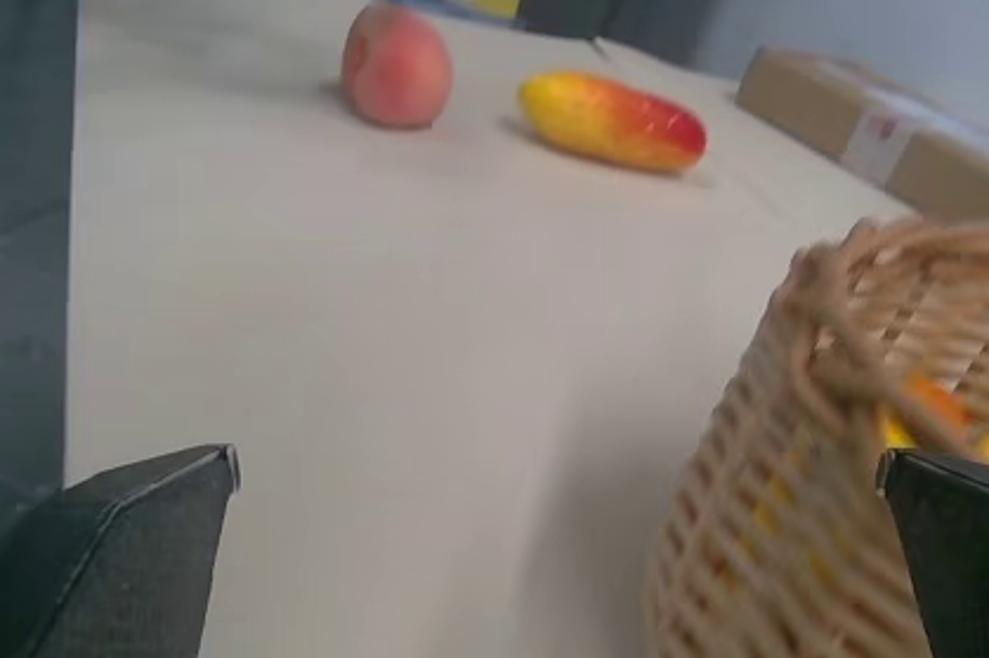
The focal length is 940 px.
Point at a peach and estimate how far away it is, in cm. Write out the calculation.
Location: (395, 71)
Endpoints: (397, 5), (397, 126)
Size in the image = 126 - 5 = 121 px
Actual size ≈ 5.6 cm
Distance = focal length · actual size / size in the image = 940 · 5.6 / 121 = 43.5 cm
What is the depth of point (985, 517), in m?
0.082
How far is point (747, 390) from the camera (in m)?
0.192
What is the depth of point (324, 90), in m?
0.502
